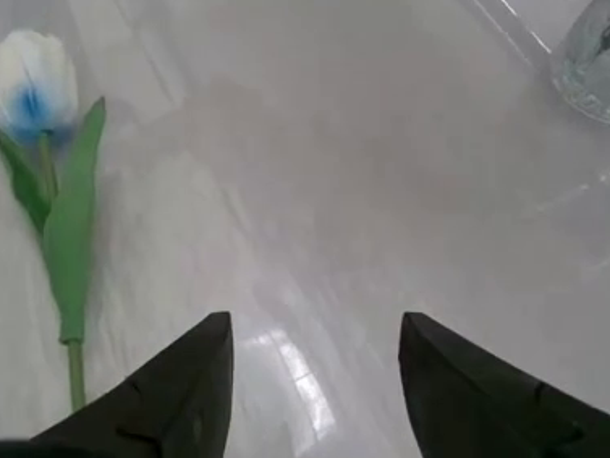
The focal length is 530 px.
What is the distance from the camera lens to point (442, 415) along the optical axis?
0.084m

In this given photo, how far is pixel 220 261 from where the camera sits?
0.222 meters

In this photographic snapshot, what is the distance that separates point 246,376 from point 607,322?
0.160 metres

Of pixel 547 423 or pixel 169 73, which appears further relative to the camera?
pixel 169 73

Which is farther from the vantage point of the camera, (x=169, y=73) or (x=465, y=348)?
(x=169, y=73)

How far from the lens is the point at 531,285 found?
239 mm

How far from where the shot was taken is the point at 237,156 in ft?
0.811

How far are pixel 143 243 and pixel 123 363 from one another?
0.052 metres

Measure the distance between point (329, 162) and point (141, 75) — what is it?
10.5cm

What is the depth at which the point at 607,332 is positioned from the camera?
234 mm

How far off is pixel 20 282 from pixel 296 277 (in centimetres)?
11.5

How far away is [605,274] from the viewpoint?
0.248m

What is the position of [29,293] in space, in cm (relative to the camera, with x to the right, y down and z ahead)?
(-11.2, 2.6, 20.3)

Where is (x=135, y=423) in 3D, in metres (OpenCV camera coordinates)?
(-0.020, 0.023, 0.059)

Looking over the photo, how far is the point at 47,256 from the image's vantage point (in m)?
0.197

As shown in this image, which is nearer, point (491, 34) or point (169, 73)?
point (169, 73)

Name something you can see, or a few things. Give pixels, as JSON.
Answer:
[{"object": "bud", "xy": [34, 80]}]

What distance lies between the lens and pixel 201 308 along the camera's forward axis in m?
0.211
